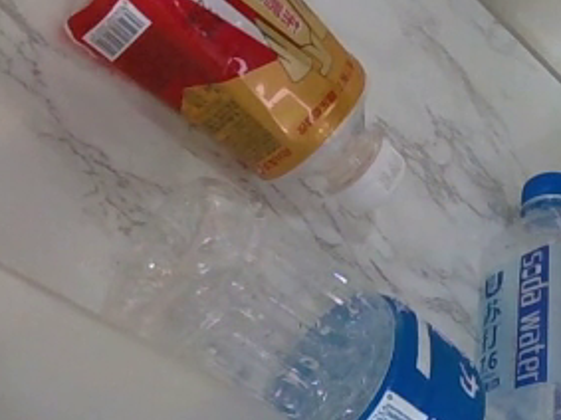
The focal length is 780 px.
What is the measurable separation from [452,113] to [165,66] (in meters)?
0.222

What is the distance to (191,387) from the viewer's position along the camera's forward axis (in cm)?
19.5

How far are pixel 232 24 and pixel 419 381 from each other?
0.128m

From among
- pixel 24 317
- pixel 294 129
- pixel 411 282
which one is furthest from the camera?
pixel 411 282

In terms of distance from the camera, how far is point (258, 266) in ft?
0.966

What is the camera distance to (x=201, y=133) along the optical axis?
306 mm

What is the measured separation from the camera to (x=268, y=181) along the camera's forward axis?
31.9 cm

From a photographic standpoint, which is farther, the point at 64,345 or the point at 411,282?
the point at 411,282

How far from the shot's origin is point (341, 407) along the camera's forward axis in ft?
0.768

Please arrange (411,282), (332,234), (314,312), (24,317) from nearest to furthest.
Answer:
(24,317) < (314,312) < (332,234) < (411,282)

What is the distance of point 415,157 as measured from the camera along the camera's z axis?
1.306 feet

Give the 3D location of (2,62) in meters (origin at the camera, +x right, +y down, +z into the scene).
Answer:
(-0.088, -0.046, 0.262)

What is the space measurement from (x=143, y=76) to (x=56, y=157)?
0.041 m

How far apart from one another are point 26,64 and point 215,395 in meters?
0.134

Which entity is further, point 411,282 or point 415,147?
point 415,147

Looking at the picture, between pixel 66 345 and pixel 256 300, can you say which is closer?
pixel 66 345

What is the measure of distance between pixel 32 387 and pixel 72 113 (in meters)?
0.124

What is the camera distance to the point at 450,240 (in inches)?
15.44

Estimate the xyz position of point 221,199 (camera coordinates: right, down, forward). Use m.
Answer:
(-0.021, -0.003, 0.289)

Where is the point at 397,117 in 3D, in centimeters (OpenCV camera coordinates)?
(6.0, -4.7, 40.0)

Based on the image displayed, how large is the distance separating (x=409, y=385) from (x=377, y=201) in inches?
3.71

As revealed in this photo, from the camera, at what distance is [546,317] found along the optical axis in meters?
0.335

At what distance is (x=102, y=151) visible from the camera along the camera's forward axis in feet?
0.896
